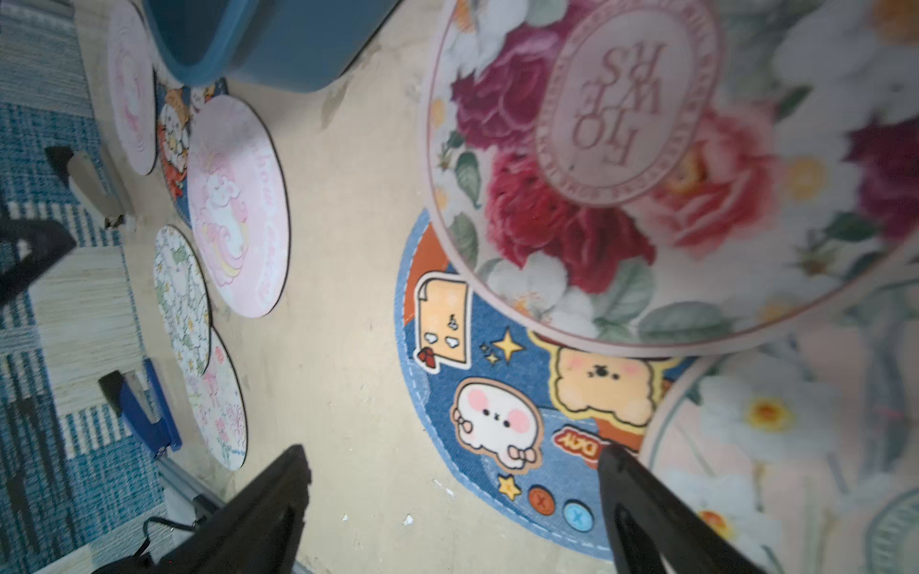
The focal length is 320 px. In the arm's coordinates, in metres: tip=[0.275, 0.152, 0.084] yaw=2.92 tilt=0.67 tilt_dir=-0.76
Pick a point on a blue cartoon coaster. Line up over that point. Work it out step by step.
Blue cartoon coaster: pixel (498, 408)
Spot straight below the gripper: (539, 380)
Gap right in the image ≈ -0.021 m
Gap up in the image ≈ -0.019 m
Image right, in the arm's axes = (cos(yaw), sin(yaw)) = (cos(2.92), sin(2.92)) = (-0.976, 0.220)
Image up, in the arm's axes = (-sin(yaw), cos(yaw)) = (-0.220, -0.976)
Move = gap right * image right + gap up * image up = -0.021 * (-0.976, 0.220) + (-0.019) * (-0.220, -0.976) = (0.025, 0.014) m
Goal = tip + move = (0.275, 0.152) + (0.025, 0.014) = (0.300, 0.166) m
Length of the move = sqrt(0.025^2 + 0.014^2) = 0.029 m
Lined up before the move (within 0.02 m)? 0.029 >= 0.02, so no
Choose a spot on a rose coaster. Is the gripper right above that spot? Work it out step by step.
Rose coaster: pixel (647, 164)
Spot straight below the gripper: (539, 380)
Gap right in the image ≈ 0.038 m
Gap up in the image ≈ 0.089 m
Image right, in the arm's axes = (cos(yaw), sin(yaw)) = (cos(2.92), sin(2.92)) = (-0.976, 0.220)
Image up, in the arm's axes = (-sin(yaw), cos(yaw)) = (-0.220, -0.976)
Move = gap right * image right + gap up * image up = 0.038 * (-0.976, 0.220) + 0.089 * (-0.220, -0.976) = (-0.057, -0.079) m
Goal = tip + move = (0.275, 0.152) + (-0.057, -0.079) = (0.218, 0.073) m
Length of the move = sqrt((-0.057)^2 + (-0.079)^2) = 0.097 m
Lined up (within 0.02 m)? 0.097 >= 0.02, so no
